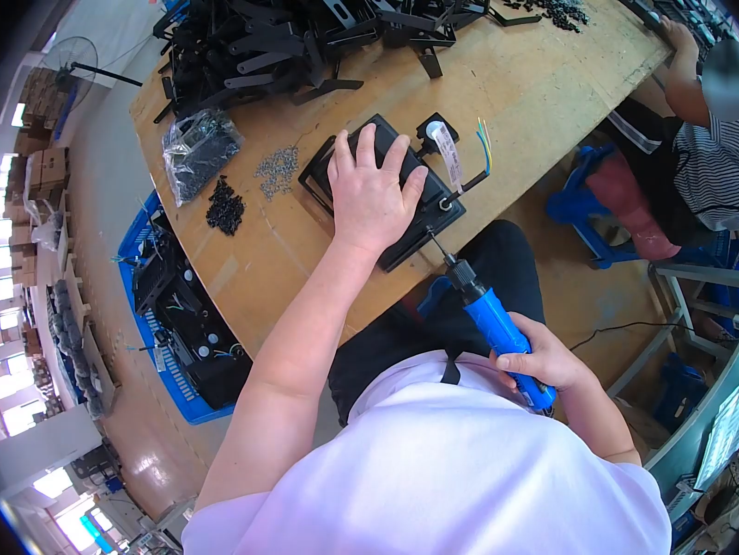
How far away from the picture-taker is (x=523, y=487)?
0.503 ft

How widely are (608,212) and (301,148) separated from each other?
80.9 cm

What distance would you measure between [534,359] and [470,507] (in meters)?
0.183

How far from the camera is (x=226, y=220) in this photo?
1.411 ft

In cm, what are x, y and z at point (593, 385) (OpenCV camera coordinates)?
(27.5, 13.3, 25.3)

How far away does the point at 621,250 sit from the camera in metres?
0.785

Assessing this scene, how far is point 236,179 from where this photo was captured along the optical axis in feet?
1.391

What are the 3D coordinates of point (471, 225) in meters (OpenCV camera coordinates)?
(0.130, -0.067, 0.345)

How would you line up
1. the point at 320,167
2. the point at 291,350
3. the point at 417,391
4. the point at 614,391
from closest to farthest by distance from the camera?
the point at 291,350, the point at 417,391, the point at 320,167, the point at 614,391

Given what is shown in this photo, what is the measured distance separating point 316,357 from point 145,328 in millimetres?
695

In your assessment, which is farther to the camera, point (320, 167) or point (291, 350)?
point (320, 167)

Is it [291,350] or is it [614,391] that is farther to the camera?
[614,391]

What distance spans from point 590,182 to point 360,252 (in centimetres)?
74.2

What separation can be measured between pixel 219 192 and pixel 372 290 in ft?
1.041

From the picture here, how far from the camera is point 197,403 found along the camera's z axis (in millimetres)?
686

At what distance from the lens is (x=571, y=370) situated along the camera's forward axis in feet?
0.851

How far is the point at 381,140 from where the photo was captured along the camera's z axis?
33.5 cm

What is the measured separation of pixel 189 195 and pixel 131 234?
0.419m

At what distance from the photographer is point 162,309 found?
575 millimetres

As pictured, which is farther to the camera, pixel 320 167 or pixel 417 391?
pixel 320 167

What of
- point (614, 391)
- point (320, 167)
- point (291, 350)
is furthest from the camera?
point (614, 391)

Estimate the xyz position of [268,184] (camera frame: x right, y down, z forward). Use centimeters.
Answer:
(-15.8, -14.4, 40.7)

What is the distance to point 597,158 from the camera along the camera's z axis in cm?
70.0
